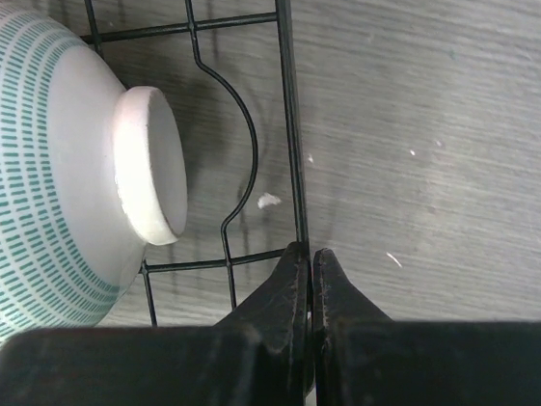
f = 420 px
The actual distance between the surface at <362, 155> and the surface at <505, 95> is close to 6.6 centimeters.
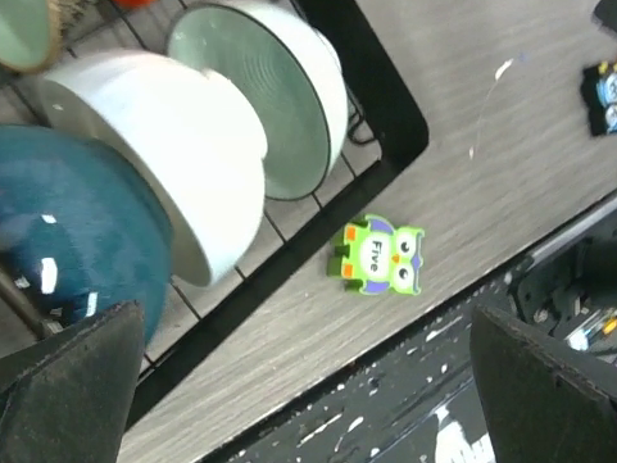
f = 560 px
The actual distance between the surface at <405, 316> and the surface at <101, 148> is close to 26.9 centimeters.
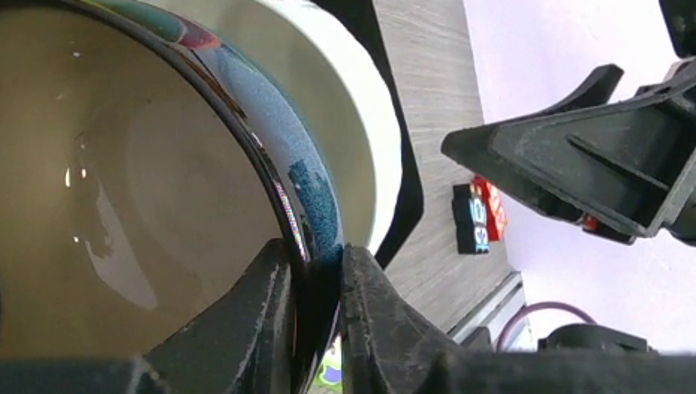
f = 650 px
The actual distance between the surface at <313, 12> and the surface at <380, 120> is close to 3.6 centimeters.
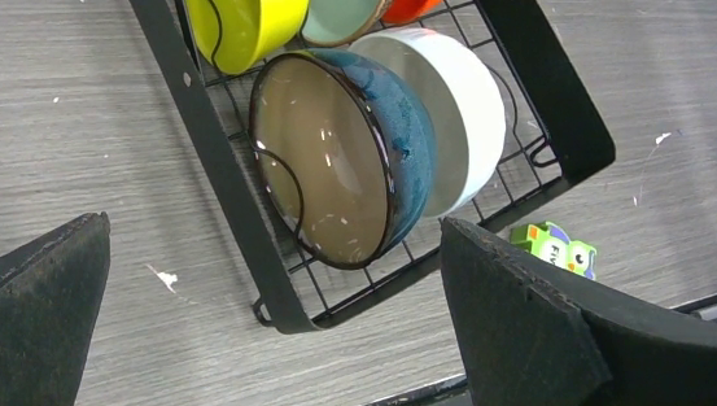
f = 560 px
The actual distance between the surface at <495, 328> and the surface at <385, 84> is close to 17.8 centimeters.
